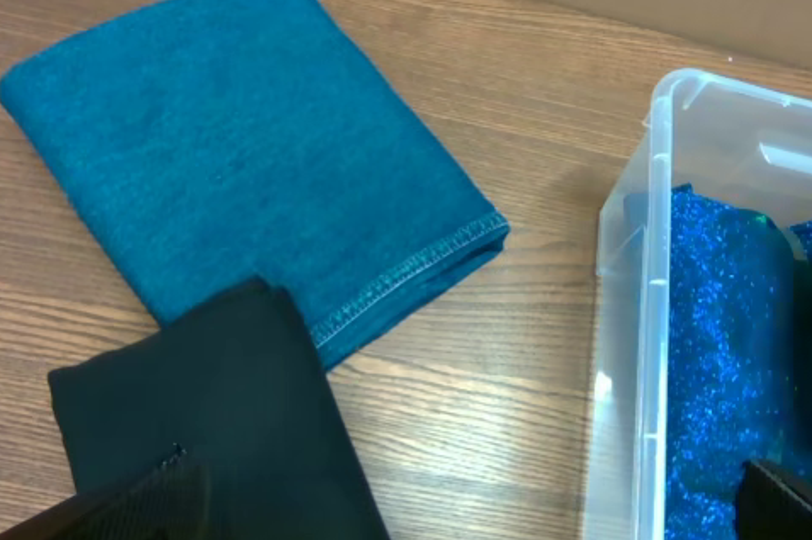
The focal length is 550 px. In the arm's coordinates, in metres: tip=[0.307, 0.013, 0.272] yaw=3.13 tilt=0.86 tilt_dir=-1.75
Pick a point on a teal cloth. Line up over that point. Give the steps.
Teal cloth: at (230, 146)
Where the gripper would land: (385, 498)
Error right in the picture ~ -0.119 m
Error up in the picture ~ 0.217 m
Picture right, in the arm's axes = (cos(yaw), sin(yaw)) = (cos(3.13), sin(3.13)) = (-1.000, 0.012)
Picture up, in the arm's axes = (-sin(yaw), cos(yaw)) = (-0.012, -1.000)
Move = error right * picture right + error up * picture up = -0.119 * (-1.000, 0.012) + 0.217 * (-0.012, -1.000) = (0.116, -0.218) m
Target = tip + move = (0.307, 0.013) + (0.116, -0.218) = (0.423, -0.205) m
Distance to move = sqrt(0.116**2 + (-0.218)**2) = 0.247 m
Lined up before the move (within 0.02 m)? 0.247 >= 0.02, so no
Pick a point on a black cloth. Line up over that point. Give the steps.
Black cloth: at (214, 420)
Where the gripper would land: (385, 498)
Error right in the picture ~ -0.093 m
Error up in the picture ~ 0.036 m
Picture right, in the arm's axes = (cos(yaw), sin(yaw)) = (cos(3.13), sin(3.13)) = (-1.000, 0.012)
Picture up, in the arm's axes = (-sin(yaw), cos(yaw)) = (-0.012, -1.000)
Move = error right * picture right + error up * picture up = -0.093 * (-1.000, 0.012) + 0.036 * (-0.012, -1.000) = (0.093, -0.037) m
Target = tip + move = (0.307, 0.013) + (0.093, -0.037) = (0.400, -0.024) m
Distance to move = sqrt(0.093**2 + (-0.037)**2) = 0.100 m
Lined up before the move (within 0.02 m)? 0.100 >= 0.02, so no
